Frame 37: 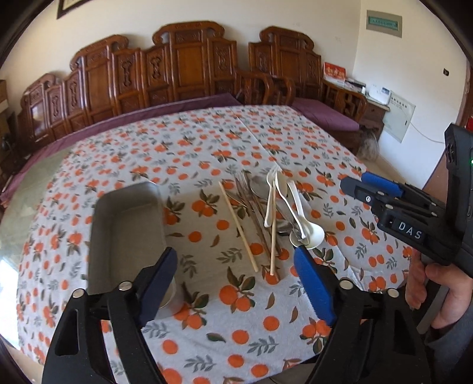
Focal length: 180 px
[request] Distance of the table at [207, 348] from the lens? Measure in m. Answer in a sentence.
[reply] Looking through the camera, the table at [207, 348] is about 0.164 m away.
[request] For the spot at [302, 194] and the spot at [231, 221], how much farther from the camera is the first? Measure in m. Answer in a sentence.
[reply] The extra depth of the spot at [302, 194] over the spot at [231, 221] is 0.051 m.
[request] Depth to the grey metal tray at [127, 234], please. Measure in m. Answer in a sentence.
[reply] In camera coordinates, the grey metal tray at [127, 234] has a depth of 0.268 m.
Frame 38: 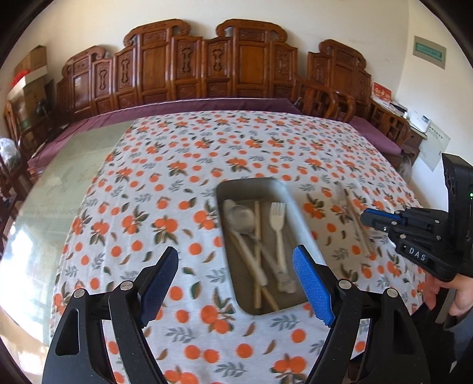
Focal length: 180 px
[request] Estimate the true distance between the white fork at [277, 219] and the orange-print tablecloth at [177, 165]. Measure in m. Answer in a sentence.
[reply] The actual distance between the white fork at [277, 219] and the orange-print tablecloth at [177, 165] is close to 0.259 m.
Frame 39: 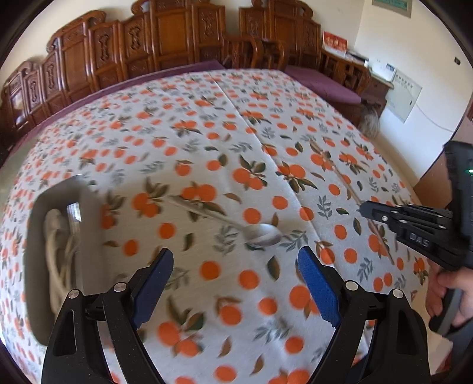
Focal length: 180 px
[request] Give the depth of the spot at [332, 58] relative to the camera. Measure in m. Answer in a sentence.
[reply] The depth at the spot at [332, 58] is 0.927 m.
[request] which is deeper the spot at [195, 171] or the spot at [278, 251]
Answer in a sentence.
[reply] Out of the spot at [195, 171] and the spot at [278, 251], the one further from the camera is the spot at [195, 171].
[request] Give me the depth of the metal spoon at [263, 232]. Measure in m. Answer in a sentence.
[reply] The metal spoon at [263, 232] appears at a camera distance of 0.201 m.
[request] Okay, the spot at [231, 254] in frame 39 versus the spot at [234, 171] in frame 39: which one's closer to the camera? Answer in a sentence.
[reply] Between the spot at [231, 254] in frame 39 and the spot at [234, 171] in frame 39, the one more in the foreground is the spot at [231, 254] in frame 39.
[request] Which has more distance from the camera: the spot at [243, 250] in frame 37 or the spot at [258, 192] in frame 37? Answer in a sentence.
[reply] Between the spot at [258, 192] in frame 37 and the spot at [243, 250] in frame 37, the greater distance from the camera belongs to the spot at [258, 192] in frame 37.
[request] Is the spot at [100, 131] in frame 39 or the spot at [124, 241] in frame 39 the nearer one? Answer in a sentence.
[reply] Of the spot at [100, 131] in frame 39 and the spot at [124, 241] in frame 39, nearest the camera position is the spot at [124, 241] in frame 39.
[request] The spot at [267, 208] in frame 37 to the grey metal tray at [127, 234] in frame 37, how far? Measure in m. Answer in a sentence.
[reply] The vector from the spot at [267, 208] in frame 37 to the grey metal tray at [127, 234] in frame 37 has a length of 0.244 m.
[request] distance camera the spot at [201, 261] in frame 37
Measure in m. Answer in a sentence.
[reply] By my estimate, the spot at [201, 261] in frame 37 is 0.249 m from the camera.
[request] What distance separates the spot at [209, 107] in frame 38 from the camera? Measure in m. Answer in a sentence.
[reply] The range from the camera to the spot at [209, 107] in frame 38 is 0.987 m.
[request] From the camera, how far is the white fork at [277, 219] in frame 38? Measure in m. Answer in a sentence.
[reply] From the lens, the white fork at [277, 219] in frame 38 is about 0.305 m away.
